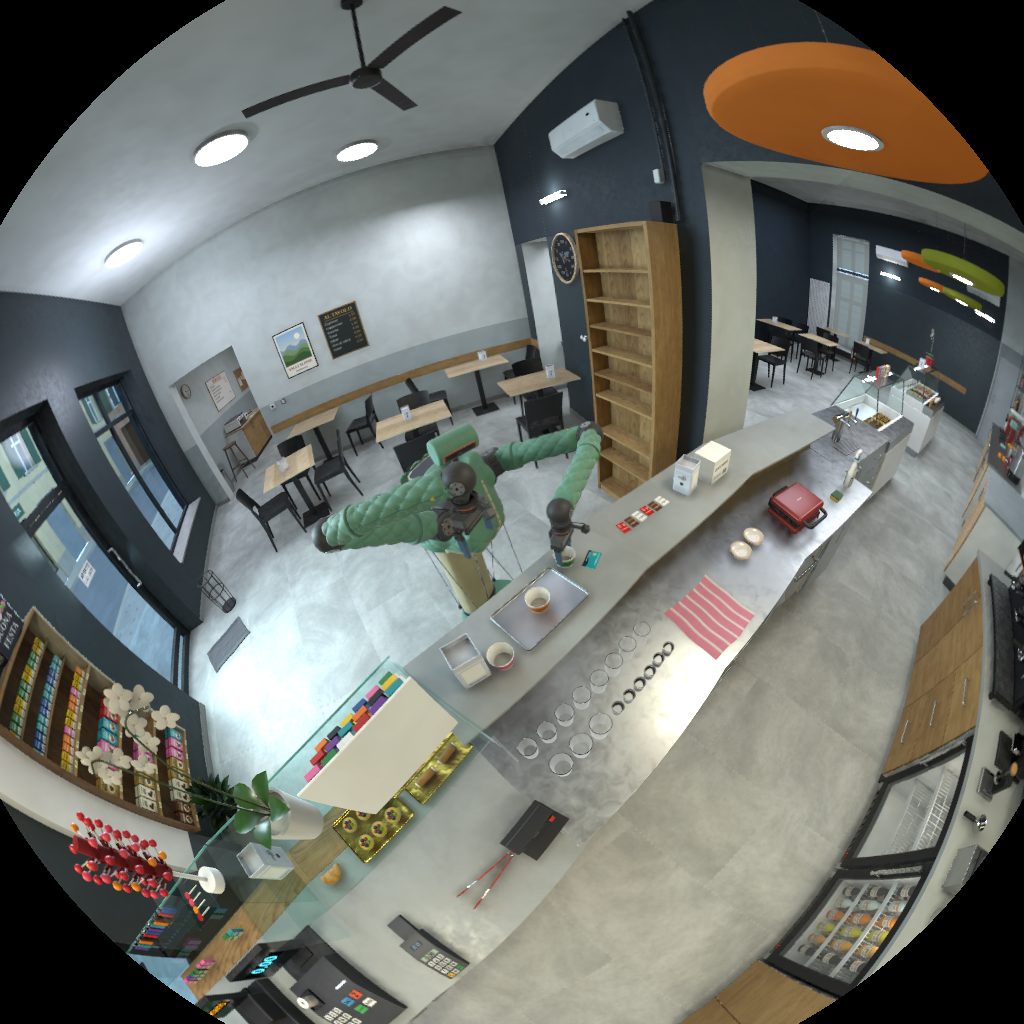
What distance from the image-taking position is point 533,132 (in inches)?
88.71

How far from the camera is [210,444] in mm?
5041

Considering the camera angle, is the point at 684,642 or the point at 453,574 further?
the point at 453,574

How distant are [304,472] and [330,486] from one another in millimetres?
540

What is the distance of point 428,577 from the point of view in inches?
114.32

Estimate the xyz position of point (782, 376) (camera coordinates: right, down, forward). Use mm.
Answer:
(5197, -2603, 5049)

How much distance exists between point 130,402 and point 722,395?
7.37m

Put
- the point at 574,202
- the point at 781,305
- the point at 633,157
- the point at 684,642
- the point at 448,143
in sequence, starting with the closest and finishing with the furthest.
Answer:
the point at 684,642, the point at 633,157, the point at 574,202, the point at 448,143, the point at 781,305

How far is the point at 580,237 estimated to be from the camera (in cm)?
196.4

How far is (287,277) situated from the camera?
11.422ft

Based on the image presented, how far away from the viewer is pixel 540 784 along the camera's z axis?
91.9 cm

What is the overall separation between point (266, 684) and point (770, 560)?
362.0 cm

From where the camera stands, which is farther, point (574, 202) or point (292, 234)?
point (292, 234)

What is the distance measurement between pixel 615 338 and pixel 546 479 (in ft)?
5.42

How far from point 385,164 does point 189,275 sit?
3.26 m

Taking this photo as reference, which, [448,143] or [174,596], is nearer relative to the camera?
[174,596]

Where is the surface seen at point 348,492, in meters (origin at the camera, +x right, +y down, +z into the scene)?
(-2.123, -0.253, 4.255)

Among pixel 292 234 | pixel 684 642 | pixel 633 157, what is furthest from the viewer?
pixel 292 234

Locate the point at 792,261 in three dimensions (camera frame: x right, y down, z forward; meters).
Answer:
(7.007, -6.257, 5.220)

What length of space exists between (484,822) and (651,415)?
8.277 ft

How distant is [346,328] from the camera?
4240mm

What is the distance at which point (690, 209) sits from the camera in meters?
1.44

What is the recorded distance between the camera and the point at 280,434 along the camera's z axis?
4.78 metres
